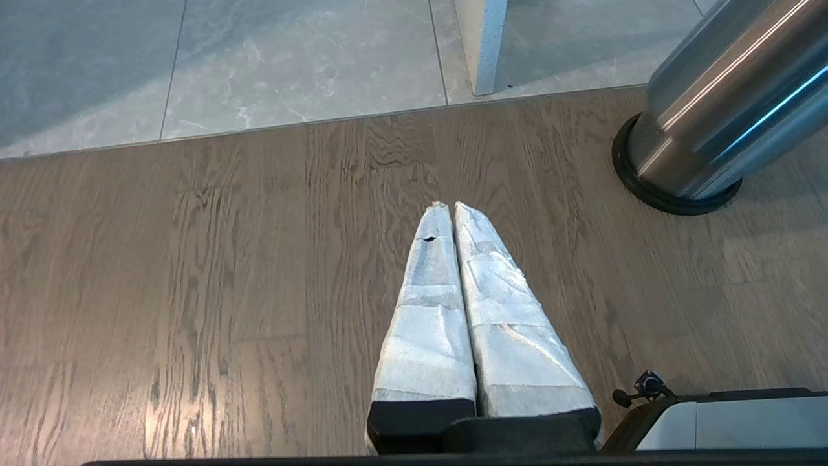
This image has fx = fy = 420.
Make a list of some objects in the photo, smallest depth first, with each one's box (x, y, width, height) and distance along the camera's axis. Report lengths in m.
- white and black device: [603, 370, 225, 82], 0.400 m
- stainless steel trash can: [613, 0, 215, 215], 0.517 m

